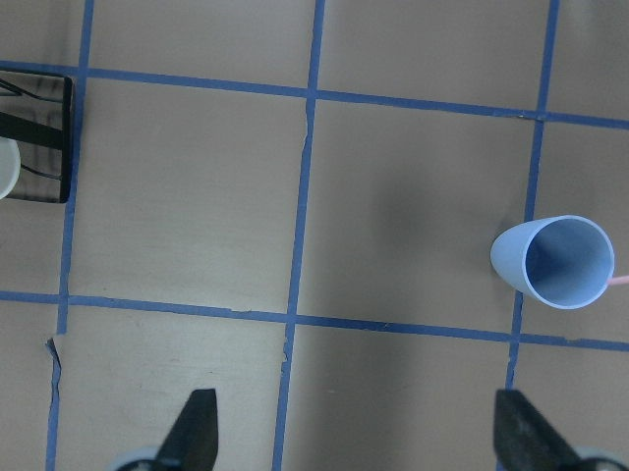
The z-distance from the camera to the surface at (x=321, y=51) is 48 cm.
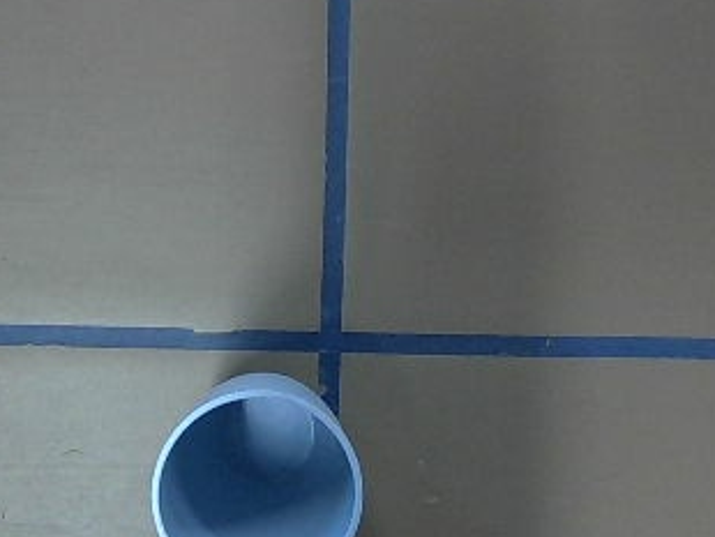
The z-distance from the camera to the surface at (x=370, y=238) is 50 cm.
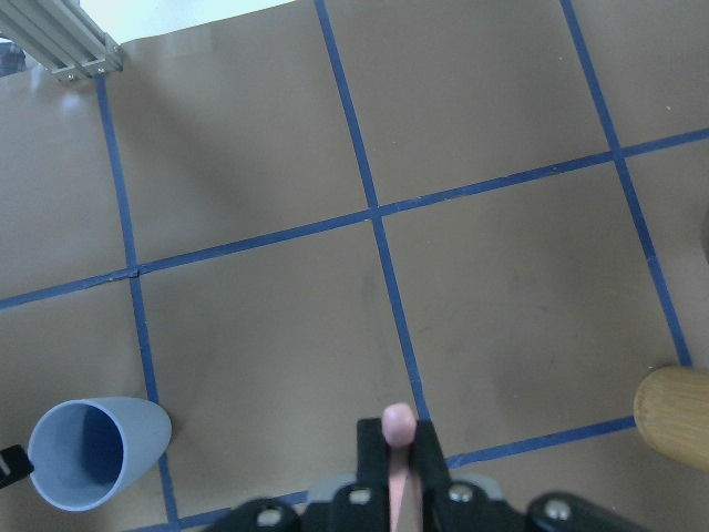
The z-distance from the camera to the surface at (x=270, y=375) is 48 cm.
